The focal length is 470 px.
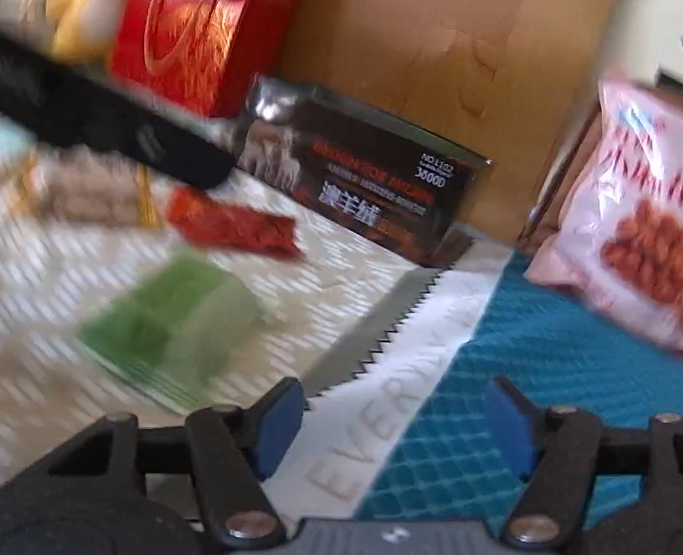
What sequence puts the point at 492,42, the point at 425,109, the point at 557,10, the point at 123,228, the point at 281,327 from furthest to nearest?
the point at 425,109 → the point at 492,42 → the point at 557,10 → the point at 123,228 → the point at 281,327

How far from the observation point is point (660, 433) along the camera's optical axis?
73 mm

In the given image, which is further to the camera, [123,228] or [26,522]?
[123,228]

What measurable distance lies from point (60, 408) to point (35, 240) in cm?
11.7

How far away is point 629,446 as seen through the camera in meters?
0.075

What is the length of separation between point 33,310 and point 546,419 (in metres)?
0.208

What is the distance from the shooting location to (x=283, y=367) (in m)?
0.210

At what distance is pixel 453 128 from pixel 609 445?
483mm

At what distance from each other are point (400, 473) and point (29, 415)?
14.5cm

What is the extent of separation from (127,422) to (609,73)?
0.505 metres

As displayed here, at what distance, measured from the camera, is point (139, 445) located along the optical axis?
0.262 feet

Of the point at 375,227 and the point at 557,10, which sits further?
the point at 557,10

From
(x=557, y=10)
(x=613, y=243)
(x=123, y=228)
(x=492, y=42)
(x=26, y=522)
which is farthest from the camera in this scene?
(x=492, y=42)

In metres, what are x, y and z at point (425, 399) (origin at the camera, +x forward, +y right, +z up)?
(0.213, 0.038, -0.056)

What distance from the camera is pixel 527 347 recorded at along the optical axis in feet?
0.898

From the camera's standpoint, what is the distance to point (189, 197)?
0.312 m

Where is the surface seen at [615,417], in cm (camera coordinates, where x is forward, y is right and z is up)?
(24.4, 16.1, -8.5)

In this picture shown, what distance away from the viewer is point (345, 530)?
0.056m

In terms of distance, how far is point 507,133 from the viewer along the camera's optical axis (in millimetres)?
482

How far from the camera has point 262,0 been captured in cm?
47.0

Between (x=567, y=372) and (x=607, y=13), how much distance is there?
364mm

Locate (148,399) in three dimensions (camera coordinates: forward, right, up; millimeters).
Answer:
(172, -76, -47)
